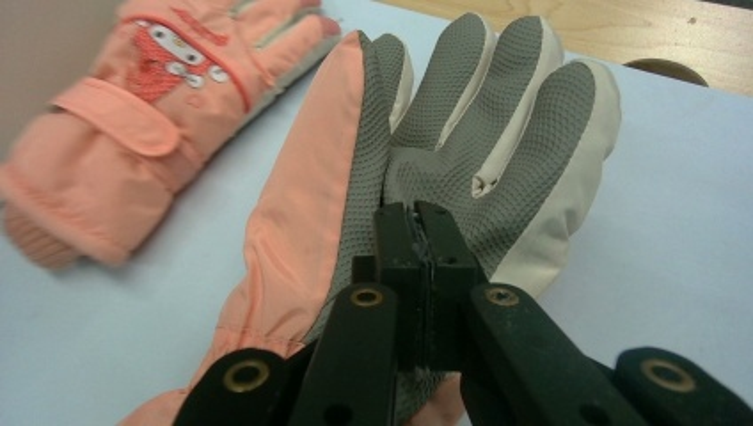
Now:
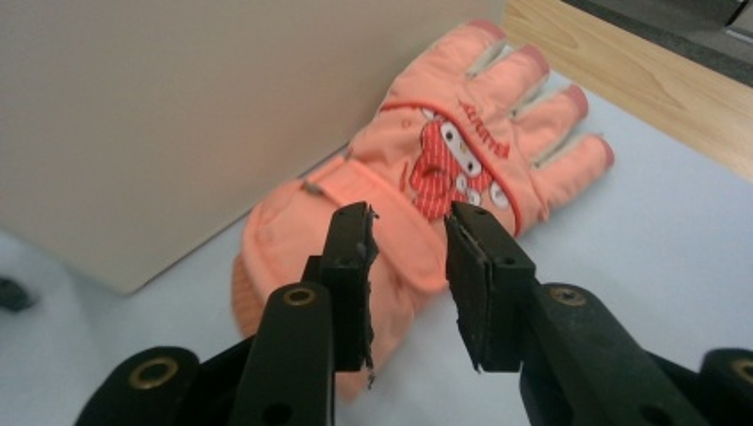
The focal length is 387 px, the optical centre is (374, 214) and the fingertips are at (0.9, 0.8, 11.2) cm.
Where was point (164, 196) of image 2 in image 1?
out of view
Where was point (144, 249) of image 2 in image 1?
out of view
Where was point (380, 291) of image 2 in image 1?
[110, 164]
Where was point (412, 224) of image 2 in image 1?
[133, 107]
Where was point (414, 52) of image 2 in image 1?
out of view
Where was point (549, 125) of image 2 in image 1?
[270, 14]
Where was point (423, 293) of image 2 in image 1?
[154, 158]
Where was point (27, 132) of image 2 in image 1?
out of view
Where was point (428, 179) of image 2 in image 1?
[145, 72]
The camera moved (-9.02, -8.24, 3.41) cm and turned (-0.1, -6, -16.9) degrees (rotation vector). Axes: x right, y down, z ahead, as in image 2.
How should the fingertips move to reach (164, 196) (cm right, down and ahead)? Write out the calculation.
In image 1: out of view, so can't triangulate
Depth: about 16.6 cm
Right of the camera = (x - centre x) * depth / focal length = (164 - 374) * 16.6 / 387 = -9.0 cm
Down from the camera = (y - centre y) * depth / focal length = (196 - 214) * 16.6 / 387 = -0.8 cm
From the fingertips = (right, down, depth) - fingertips = (-9.0, -0.8, 16.6) - (0.9, 0.8, 11.2) = (-9.9, -1.6, 5.4) cm
Would the fingertips close on that exact spot? no
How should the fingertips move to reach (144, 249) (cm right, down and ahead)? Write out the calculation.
In image 1: out of view, so can't triangulate
Depth: about 18.0 cm
Right of the camera = (x - centre x) * depth / focal length = (144 - 374) * 18.0 / 387 = -10.7 cm
Down from the camera = (y - centre y) * depth / focal length = (249 - 214) * 18.0 / 387 = 1.6 cm
From the fingertips = (right, down, depth) - fingertips = (-10.7, 1.6, 18.0) - (0.9, 0.8, 11.2) = (-11.6, 0.8, 6.8) cm
Would the fingertips close on that exact spot? no
